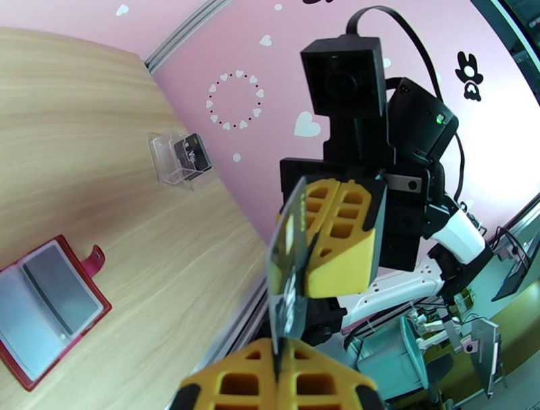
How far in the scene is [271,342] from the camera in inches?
3.36

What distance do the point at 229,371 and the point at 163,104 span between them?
71.3cm

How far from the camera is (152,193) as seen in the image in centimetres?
44.5

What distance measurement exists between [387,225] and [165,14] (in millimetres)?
787

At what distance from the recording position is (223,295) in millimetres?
453

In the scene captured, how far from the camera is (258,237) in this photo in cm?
68.8

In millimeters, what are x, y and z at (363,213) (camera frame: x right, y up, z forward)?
(45, -1, 135)

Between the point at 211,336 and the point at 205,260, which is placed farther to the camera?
the point at 205,260

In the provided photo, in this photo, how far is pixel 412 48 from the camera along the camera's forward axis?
0.57 m

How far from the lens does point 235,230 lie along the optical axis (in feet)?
2.00

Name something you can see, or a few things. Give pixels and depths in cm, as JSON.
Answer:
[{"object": "thin credit card", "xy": [287, 270], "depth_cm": 9.5}, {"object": "tabletop", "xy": [102, 100], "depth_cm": 43.7}, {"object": "dark red card holder", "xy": [51, 314], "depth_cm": 18.9}]

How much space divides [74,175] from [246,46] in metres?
0.57

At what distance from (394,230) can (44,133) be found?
43.6cm

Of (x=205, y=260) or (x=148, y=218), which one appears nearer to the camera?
(x=148, y=218)

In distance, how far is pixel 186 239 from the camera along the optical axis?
1.503 feet

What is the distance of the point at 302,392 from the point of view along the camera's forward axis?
0.231 feet

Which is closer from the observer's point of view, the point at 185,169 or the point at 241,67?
the point at 185,169

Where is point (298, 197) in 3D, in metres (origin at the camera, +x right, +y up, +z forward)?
(0.008, 0.005, 0.096)
